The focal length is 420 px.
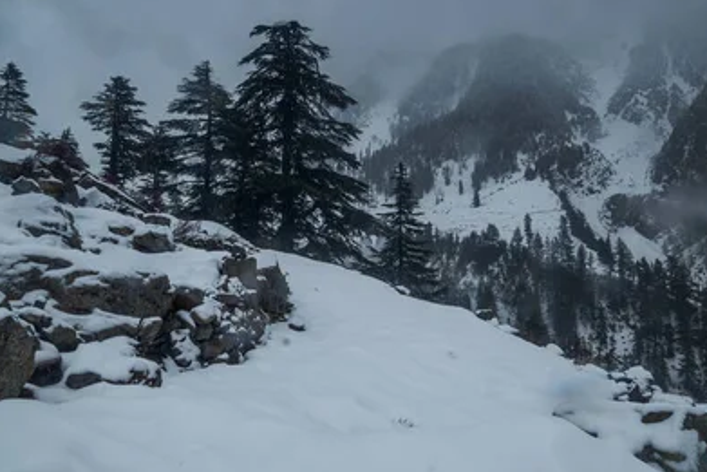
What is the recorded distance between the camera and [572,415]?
19.6 feet

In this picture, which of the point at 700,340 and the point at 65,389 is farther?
the point at 700,340

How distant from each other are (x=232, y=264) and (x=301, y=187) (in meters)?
8.06

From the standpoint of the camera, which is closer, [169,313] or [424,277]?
[169,313]

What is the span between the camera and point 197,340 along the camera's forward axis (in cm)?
670

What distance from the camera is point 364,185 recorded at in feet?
58.6

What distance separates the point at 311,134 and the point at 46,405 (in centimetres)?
1468

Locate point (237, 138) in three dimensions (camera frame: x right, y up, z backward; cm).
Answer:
(-502, 439, -1789)

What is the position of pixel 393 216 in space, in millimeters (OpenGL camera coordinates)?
(2556, 1456, -26181)

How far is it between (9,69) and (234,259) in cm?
3259

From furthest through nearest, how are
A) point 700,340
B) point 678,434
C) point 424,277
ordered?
1. point 700,340
2. point 424,277
3. point 678,434

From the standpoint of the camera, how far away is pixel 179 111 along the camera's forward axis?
21740 mm

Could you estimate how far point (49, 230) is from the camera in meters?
7.21

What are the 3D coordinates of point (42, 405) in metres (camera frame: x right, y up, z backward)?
(-2.72, -1.45, -3.95)

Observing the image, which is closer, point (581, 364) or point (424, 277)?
point (581, 364)

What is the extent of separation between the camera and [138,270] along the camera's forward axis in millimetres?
6936

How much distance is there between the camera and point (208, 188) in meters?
20.9

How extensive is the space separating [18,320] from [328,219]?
43.5 ft

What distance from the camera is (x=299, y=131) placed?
1766cm

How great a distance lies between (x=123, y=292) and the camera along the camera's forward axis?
6.54 meters

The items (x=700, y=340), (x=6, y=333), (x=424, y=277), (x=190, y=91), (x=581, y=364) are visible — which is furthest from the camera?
(x=700, y=340)

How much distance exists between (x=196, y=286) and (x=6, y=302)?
253 cm

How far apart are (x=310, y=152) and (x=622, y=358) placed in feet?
247
